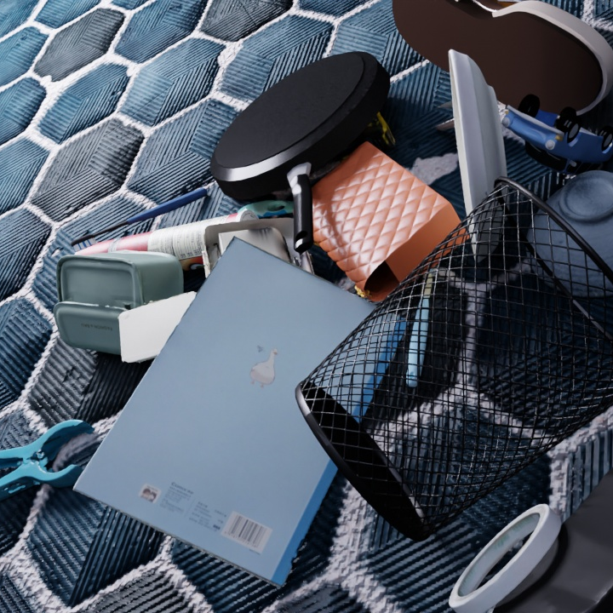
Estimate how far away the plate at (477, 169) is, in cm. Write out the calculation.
Edges: (456, 50), (482, 260)
True size parallel to the image plane ≈ 18.4 cm
Apparent size = √((482 - 456)² + (260 - 50)²) = 212 px
Focal length ≈ 780 px
Depth = focal length · true size / apparent size = 780 · 18.4 / 212 = 67.7 cm
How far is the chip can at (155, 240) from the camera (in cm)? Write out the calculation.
Edges: (75, 254), (256, 215)
True size parallel to the image plane ≈ 20.3 cm
Apparent size = √((256 - 75)² + (254 - 215)²) = 185 px
Depth = focal length · true size / apparent size = 780 · 20.3 / 185 = 85.6 cm
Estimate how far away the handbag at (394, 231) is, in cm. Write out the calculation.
Edges: (329, 172), (419, 264)
True size parallel to the image plane ≈ 12.3 cm
Apparent size = √((419 - 329)² + (264 - 172)²) = 129 px
Depth = focal length · true size / apparent size = 780 · 12.3 / 129 = 74.4 cm
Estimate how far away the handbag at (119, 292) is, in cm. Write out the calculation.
Edges: (57, 291), (183, 291)
True size parallel to the image plane ≈ 12.9 cm
Apparent size = 183 - 57 = 126 px
Depth = focal length · true size / apparent size = 780 · 12.9 / 126 = 79.9 cm
